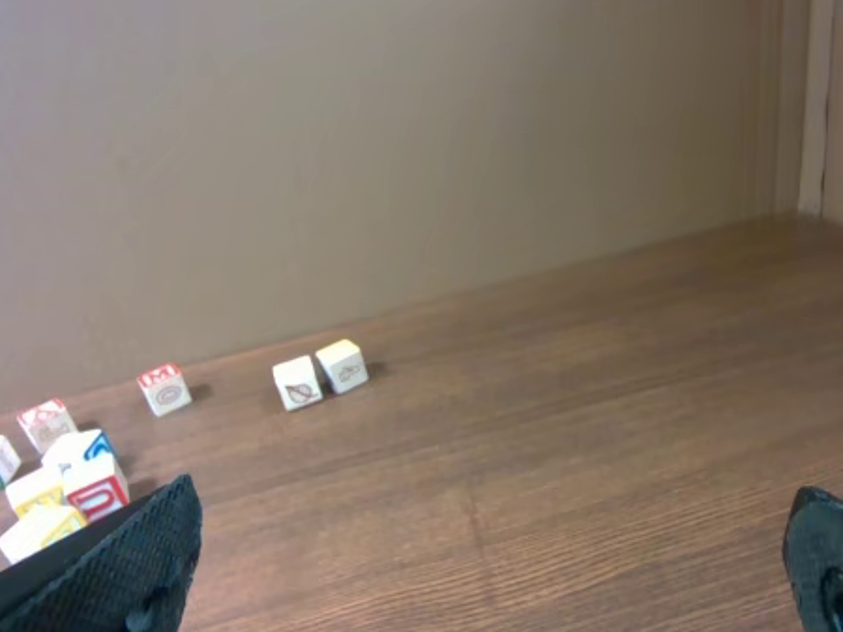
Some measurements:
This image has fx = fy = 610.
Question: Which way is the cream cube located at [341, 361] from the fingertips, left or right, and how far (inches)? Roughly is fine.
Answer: Estimate: 5 inches left.

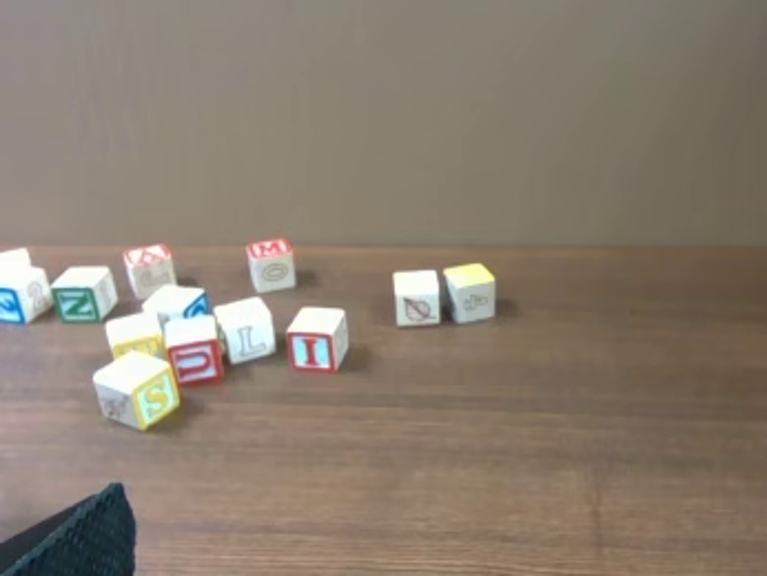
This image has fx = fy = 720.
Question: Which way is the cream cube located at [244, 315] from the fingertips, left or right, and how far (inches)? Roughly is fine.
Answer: Estimate: 6 inches left.

